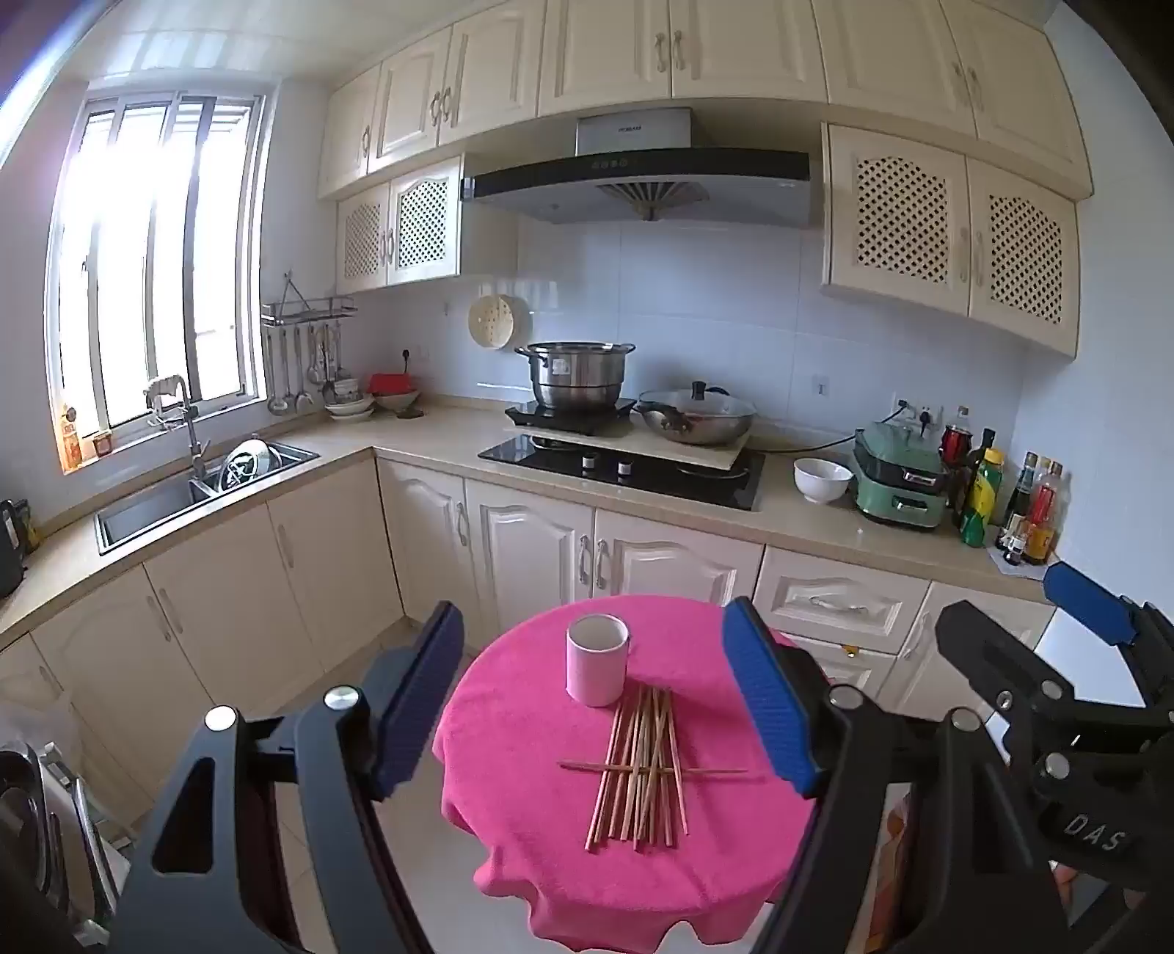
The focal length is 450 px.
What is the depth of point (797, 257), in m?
1.13
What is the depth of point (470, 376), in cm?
181.0
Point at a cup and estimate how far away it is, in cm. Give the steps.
Position in the image: (601, 680)
Edge pixels: (566, 660), (626, 660)
Size in the image = 626 − 566 = 60 px
Actual size ≈ 7.7 cm
Distance = focal length × actual size ÷ size in the image = 450 × 7.7 ÷ 60 = 57.8 cm
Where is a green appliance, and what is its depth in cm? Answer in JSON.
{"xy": [899, 468], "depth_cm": 82.8}
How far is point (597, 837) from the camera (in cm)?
37.4
